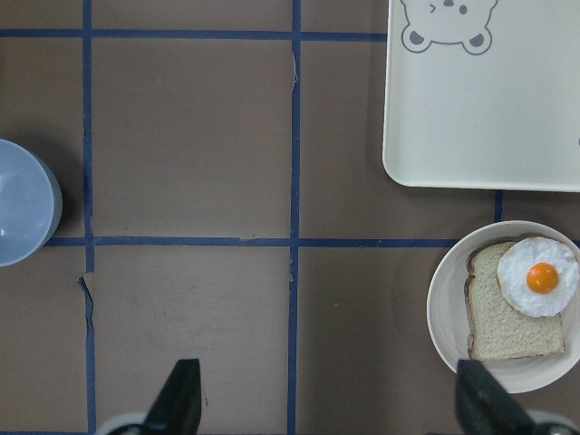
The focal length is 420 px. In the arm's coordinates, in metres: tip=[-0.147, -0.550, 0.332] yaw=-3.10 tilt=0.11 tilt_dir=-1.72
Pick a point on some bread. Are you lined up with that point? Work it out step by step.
Bread: at (502, 333)
Spot straight below the gripper: (300, 265)
Offset right in the image ≈ 0.230 m
Offset up in the image ≈ -0.081 m
Image right, in the arm's axes = (cos(yaw), sin(yaw)) = (cos(-3.10), sin(-3.10)) = (-0.999, -0.042)
Image up, in the arm's axes = (-sin(yaw), cos(yaw)) = (0.042, -0.999)
Move = offset right · image right + offset up · image up = 0.230 · (-0.999, -0.042) + (-0.081) · (0.042, -0.999) = (-0.233, 0.071) m
Goal = tip + move = (-0.147, -0.550) + (-0.233, 0.071) = (-0.380, -0.479) m
Length of the move = √((-0.233)² + 0.071²) = 0.244 m
Lined up (within 0.02 m)? 0.244 ≥ 0.02, so no
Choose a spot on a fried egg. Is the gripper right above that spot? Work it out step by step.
Fried egg: at (538, 269)
Spot straight below the gripper: (300, 265)
Offset right in the image ≈ 0.266 m
Offset up in the image ≈ -0.007 m
Image right, in the arm's axes = (cos(yaw), sin(yaw)) = (cos(-3.10), sin(-3.10)) = (-0.999, -0.042)
Image up, in the arm's axes = (-sin(yaw), cos(yaw)) = (0.042, -0.999)
Move = offset right · image right + offset up · image up = 0.266 · (-0.999, -0.042) + (-0.007) · (0.042, -0.999) = (-0.266, -0.004) m
Goal = tip + move = (-0.147, -0.550) + (-0.266, -0.004) = (-0.413, -0.554) m
Length of the move = √((-0.266)² + (-0.004)²) = 0.266 m
Lined up (within 0.02 m)? 0.266 ≥ 0.02, so no
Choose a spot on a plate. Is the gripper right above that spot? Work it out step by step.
Plate: at (522, 375)
Spot straight below the gripper: (300, 265)
Offset right in the image ≈ 0.257 m
Offset up in the image ≈ -0.134 m
Image right, in the arm's axes = (cos(yaw), sin(yaw)) = (cos(-3.10), sin(-3.10)) = (-0.999, -0.042)
Image up, in the arm's axes = (-sin(yaw), cos(yaw)) = (0.042, -0.999)
Move = offset right · image right + offset up · image up = 0.257 · (-0.999, -0.042) + (-0.134) · (0.042, -0.999) = (-0.262, 0.123) m
Goal = tip + move = (-0.147, -0.550) + (-0.262, 0.123) = (-0.409, -0.427) m
Length of the move = √((-0.262)² + 0.123²) = 0.289 m
Lined up (within 0.02 m)? 0.289 ≥ 0.02, so no
